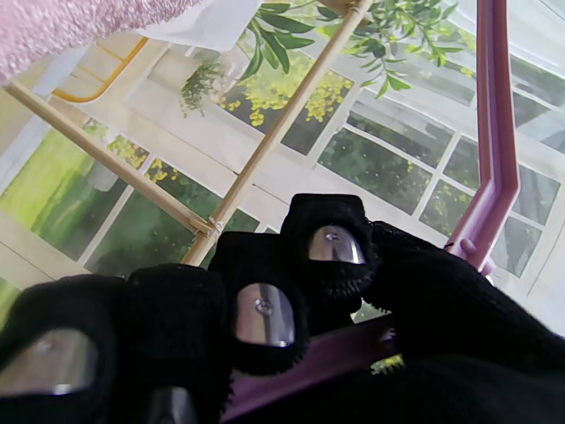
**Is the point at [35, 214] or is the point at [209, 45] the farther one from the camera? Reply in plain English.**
The more distant is the point at [209, 45].

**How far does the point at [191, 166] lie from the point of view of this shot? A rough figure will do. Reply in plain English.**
That's 0.53 m.

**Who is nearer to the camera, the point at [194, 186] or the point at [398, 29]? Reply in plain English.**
That's the point at [194, 186].

